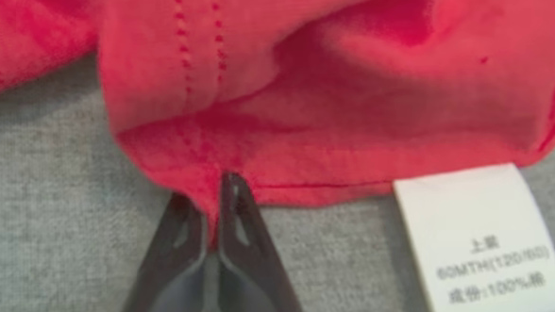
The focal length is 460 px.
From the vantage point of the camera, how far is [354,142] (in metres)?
0.101

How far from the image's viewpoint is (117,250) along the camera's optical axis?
8.2 centimetres

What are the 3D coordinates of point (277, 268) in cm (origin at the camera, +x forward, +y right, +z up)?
(7.8, 0.0, -1.9)

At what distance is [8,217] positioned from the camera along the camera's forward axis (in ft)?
0.253

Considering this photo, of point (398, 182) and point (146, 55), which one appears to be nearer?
point (146, 55)

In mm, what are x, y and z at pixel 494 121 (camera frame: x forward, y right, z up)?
(103, 44, 7)

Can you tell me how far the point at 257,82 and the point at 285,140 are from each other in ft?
0.062

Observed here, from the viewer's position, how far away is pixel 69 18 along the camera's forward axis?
0.271ft

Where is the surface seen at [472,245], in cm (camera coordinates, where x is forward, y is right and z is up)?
(9.9, 3.8, -1.8)

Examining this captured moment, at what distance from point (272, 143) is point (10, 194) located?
52mm

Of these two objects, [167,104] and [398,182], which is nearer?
[167,104]

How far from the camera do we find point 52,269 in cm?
7.7

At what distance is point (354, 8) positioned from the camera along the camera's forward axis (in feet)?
0.268

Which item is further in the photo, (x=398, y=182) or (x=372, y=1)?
(x=398, y=182)

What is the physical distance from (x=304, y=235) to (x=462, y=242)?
0.031 metres

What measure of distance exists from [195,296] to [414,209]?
0.164 ft

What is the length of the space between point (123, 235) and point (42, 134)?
2.6 centimetres

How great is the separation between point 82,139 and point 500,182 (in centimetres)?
8.8

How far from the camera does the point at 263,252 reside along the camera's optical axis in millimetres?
81

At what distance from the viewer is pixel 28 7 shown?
3.09 inches

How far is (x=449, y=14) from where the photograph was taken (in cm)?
9.6
